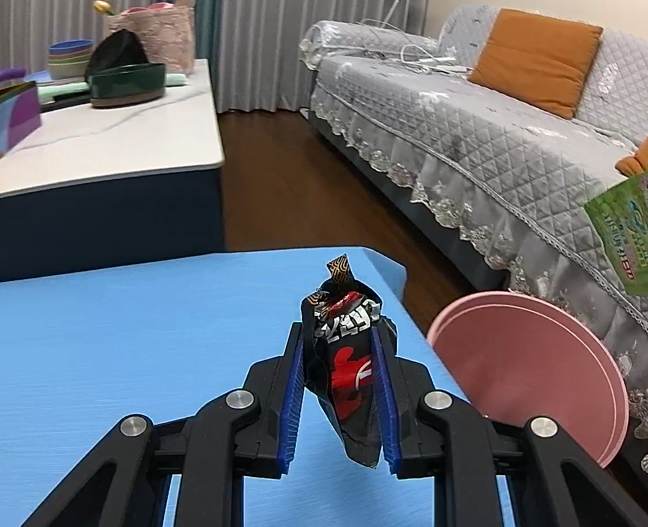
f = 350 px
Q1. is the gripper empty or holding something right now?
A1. It's holding a crumpled wrapper between its jaws.

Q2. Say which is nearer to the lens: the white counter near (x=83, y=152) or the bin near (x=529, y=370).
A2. The white counter is closer.

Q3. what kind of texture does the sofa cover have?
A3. It has a quilted diamond pattern with a lacy ruffled trim.

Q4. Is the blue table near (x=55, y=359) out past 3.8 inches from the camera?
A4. yes

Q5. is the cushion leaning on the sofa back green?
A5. No, the cushion leaning on the sofa back is orange-brown.

